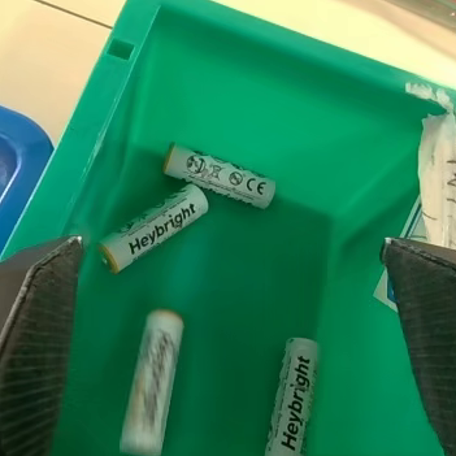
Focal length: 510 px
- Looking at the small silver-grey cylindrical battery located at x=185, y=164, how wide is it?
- ~14 mm
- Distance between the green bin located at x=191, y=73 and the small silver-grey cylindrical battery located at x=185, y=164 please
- ~44 mm
